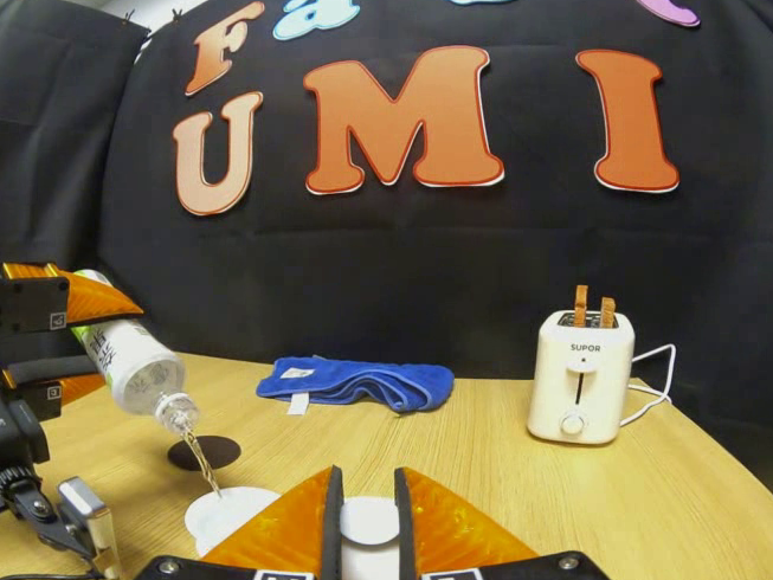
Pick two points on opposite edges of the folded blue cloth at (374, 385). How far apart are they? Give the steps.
True size: about 34.3 cm
Opposite edges: (258, 385), (452, 385)
Size in the image = 452 - 258 = 194 px
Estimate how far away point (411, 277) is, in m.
0.654
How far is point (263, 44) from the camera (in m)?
0.716
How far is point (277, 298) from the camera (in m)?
0.764
